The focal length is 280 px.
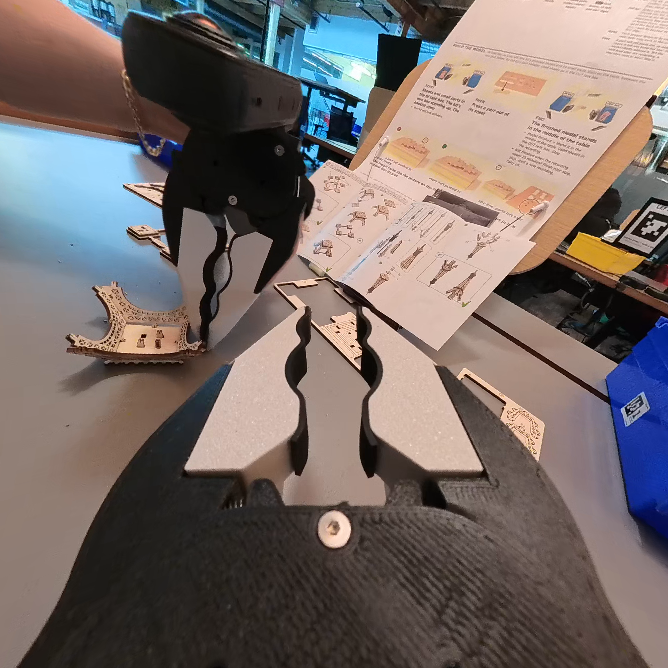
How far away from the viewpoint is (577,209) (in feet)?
1.11

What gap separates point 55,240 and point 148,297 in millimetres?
125

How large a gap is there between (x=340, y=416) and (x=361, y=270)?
20.8 cm

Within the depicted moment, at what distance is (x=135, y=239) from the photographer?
1.052 ft

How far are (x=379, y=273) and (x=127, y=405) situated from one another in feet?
0.93

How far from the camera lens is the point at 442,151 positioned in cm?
41.5

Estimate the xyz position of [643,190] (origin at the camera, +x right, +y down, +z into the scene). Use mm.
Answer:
(4731, -2191, 4289)

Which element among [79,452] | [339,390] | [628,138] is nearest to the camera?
[79,452]

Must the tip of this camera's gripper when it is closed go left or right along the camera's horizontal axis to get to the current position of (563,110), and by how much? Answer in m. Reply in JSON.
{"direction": "right", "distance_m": 0.289}

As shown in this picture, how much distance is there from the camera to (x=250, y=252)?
0.20 m

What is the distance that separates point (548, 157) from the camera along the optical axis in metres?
0.35

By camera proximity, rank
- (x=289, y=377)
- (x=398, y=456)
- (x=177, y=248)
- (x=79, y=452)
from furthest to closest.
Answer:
(x=177, y=248), (x=79, y=452), (x=289, y=377), (x=398, y=456)

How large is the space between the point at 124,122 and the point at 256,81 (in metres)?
0.19

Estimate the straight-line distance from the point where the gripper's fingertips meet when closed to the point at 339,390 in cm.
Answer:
10.5

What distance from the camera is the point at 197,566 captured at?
4.5cm

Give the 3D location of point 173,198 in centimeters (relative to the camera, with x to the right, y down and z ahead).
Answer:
(-10.5, -8.9, 18.4)

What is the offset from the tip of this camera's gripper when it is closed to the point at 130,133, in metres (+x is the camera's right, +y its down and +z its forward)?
(-0.459, -0.439, 0.479)

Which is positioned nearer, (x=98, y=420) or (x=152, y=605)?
(x=152, y=605)

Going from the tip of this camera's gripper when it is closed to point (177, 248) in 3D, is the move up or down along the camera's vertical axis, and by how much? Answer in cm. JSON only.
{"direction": "up", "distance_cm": 4.5}

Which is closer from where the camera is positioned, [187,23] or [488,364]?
[187,23]

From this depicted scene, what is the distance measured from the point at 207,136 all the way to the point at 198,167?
19 mm

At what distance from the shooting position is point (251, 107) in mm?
112

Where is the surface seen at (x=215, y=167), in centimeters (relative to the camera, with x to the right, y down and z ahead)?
(-7.5, -10.5, 17.7)

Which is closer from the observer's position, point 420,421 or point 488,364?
point 420,421

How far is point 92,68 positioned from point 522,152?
17.92 inches

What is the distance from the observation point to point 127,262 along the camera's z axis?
11.26 inches

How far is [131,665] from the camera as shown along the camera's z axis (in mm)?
37
